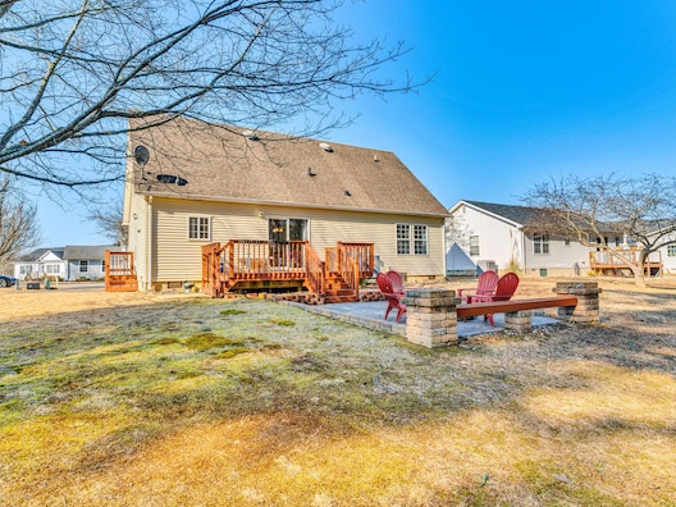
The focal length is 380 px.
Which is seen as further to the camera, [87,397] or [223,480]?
[87,397]

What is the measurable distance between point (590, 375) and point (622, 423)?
1.15m

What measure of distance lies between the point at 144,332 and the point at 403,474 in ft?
16.0

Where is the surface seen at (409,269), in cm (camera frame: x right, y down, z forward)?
(314, 70, 1707)

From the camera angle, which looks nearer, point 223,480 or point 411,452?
point 223,480

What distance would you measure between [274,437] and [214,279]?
29.0 feet

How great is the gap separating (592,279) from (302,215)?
1540cm

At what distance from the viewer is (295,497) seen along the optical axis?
1753mm

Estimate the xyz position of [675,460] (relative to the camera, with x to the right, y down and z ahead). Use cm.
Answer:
(191, 117, 227)

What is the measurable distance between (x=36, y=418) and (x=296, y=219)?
12393mm

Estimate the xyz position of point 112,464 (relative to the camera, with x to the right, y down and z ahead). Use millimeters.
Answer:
(-1204, 1119, 1973)

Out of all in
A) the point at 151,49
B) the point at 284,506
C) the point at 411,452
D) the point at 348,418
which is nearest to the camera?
the point at 284,506

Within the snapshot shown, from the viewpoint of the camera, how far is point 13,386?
3.16 metres

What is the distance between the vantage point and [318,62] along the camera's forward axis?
3374 millimetres

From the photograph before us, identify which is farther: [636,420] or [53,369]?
[53,369]

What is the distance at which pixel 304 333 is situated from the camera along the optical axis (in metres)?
5.55

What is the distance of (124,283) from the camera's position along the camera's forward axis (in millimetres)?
14726

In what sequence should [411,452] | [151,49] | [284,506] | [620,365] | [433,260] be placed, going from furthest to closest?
1. [433,260]
2. [620,365]
3. [151,49]
4. [411,452]
5. [284,506]

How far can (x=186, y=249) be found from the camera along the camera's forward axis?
1268 cm

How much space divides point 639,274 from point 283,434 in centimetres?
1792

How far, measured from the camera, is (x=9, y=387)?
312cm

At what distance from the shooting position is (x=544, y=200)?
18010 mm

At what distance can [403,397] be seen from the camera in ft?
10.2
